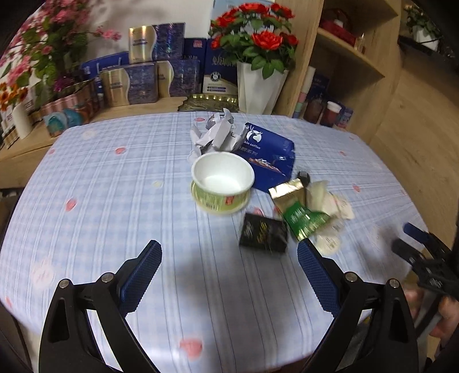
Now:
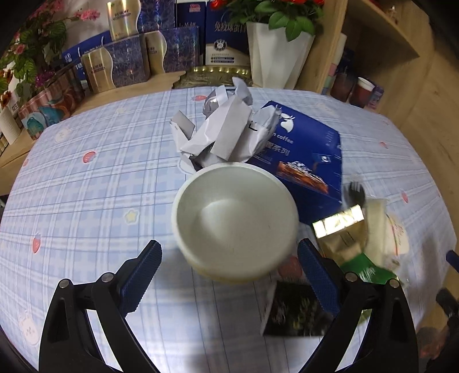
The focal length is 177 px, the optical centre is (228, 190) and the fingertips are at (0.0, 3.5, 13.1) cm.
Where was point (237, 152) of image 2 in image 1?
[224, 147]
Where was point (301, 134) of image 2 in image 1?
[266, 143]
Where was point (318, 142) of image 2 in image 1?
[278, 148]
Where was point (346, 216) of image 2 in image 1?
[290, 185]
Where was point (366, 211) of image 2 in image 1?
[310, 187]
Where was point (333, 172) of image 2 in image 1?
[286, 165]
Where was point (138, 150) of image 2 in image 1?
[160, 149]
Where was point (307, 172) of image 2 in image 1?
[267, 164]
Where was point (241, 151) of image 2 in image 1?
[226, 147]
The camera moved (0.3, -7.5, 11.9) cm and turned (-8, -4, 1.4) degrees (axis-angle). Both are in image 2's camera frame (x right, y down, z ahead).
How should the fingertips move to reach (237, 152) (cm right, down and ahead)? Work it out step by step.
Same point in image 1: (224, 147)
Lens distortion: small
Without the rotation = (224, 147) rotated by (8, 4, -1.4) degrees = (235, 120)
Disparity in y = 120 - 152 = -32 px
Pixels from centre = 120 - 190 = -70 px
Depth = (focal length × move down - pixels from centre × move ahead) / disparity = (177 × (-7.5) - (-70) × 11.9) / (-32) = (-1327.5 - (-833)) / (-32) = -494.5 / (-32) = 15.5 cm
Right of the camera = (x - centre x) × depth / focal length = (237 - 228) × 15.5 / 177 = 0.8 cm
Down from the camera = (y - centre y) × depth / focal length = (152 - 190) × 15.5 / 177 = -3.3 cm
Offset = (right, down, depth) - fingertips = (0.8, -3.3, 15.5) - (0.0, 3.5, 13.1) = (0.8, -6.8, 2.4) cm
Is that point where the fingertips would close? no
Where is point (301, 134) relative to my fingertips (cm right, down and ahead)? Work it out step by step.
Same point in image 1: (266, 143)
Lens distortion: too large to triangulate
Depth by eye ≈ 21.8 cm
Right of the camera ≈ 10.0 cm
Down from the camera ≈ -7.7 cm
Offset = (right, down, depth) - fingertips = (10.0, -7.7, 21.8) - (0.0, 3.5, 13.1) = (10.0, -11.2, 8.7) cm
Is that point where the fingertips would close? no
